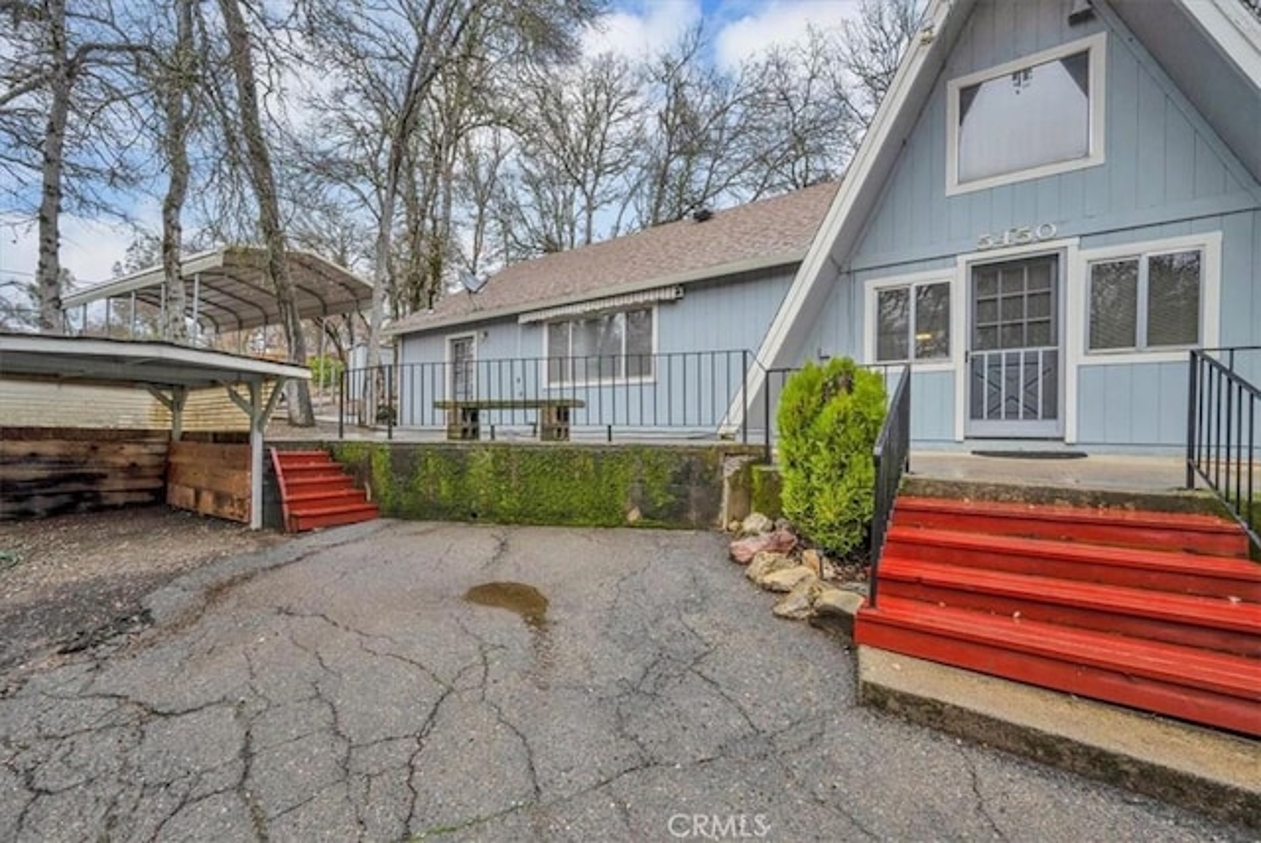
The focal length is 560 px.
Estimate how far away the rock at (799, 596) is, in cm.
380.9
